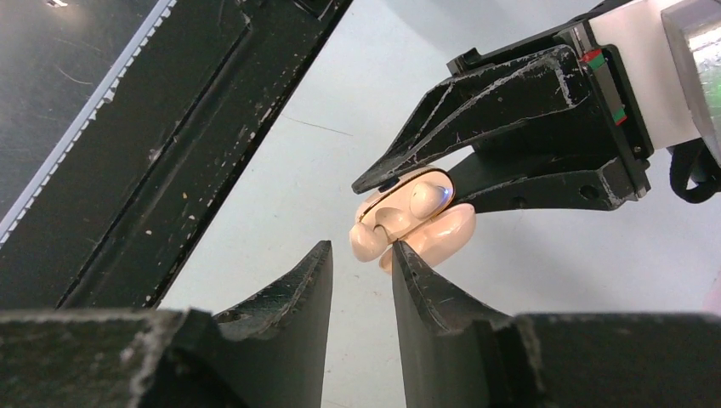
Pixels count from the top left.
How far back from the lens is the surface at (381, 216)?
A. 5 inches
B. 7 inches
B
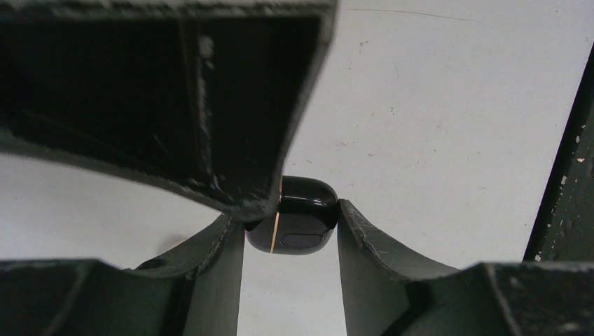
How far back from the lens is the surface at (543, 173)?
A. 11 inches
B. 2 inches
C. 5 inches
A
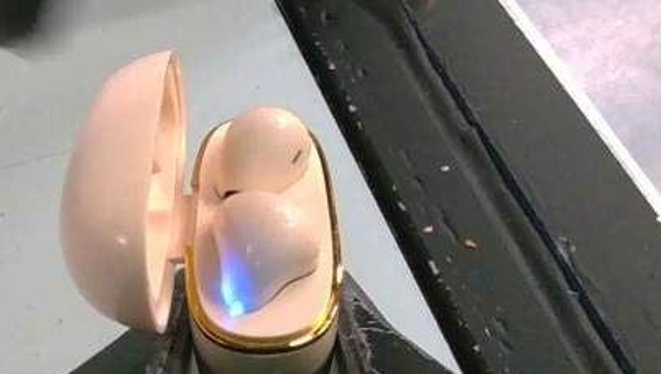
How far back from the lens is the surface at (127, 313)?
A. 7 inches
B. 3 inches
B
